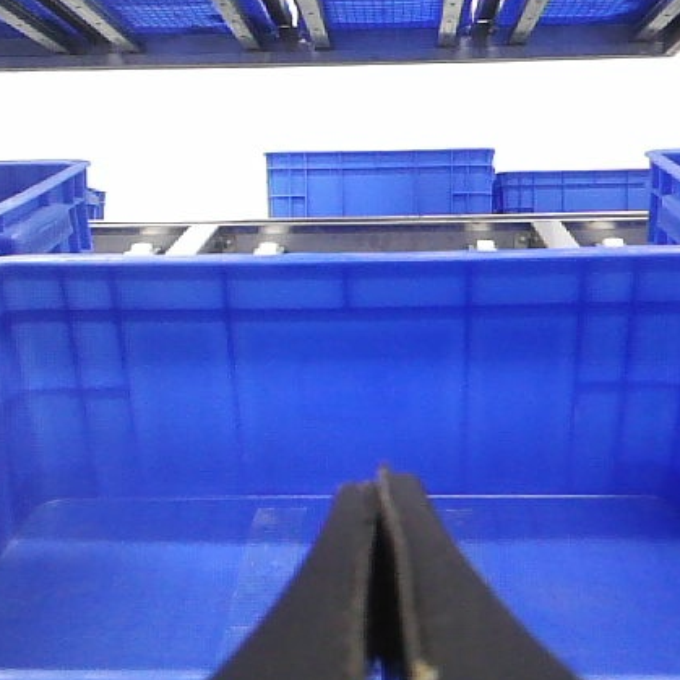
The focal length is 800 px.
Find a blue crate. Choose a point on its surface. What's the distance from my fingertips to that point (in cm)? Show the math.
Where the fingertips would meet: pixel (383, 540), depth ≈ 11.7 cm
Blue crate: pixel (391, 180), depth ≈ 151.8 cm
Ahead = object depth - fingertip depth = 151.8 - 11.7 = 140.1 cm
Right of the fingertips ≈ 5.2 cm
Down from the fingertips ≈ -29.7 cm
Distance = sqrt(ahead^2 + right^2 + down^2) = sqrt(140.1^2 + 5.2^2 + (-29.7)^2) = 143.3 cm
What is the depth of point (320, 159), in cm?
151.5
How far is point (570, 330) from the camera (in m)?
0.463
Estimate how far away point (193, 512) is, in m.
0.498
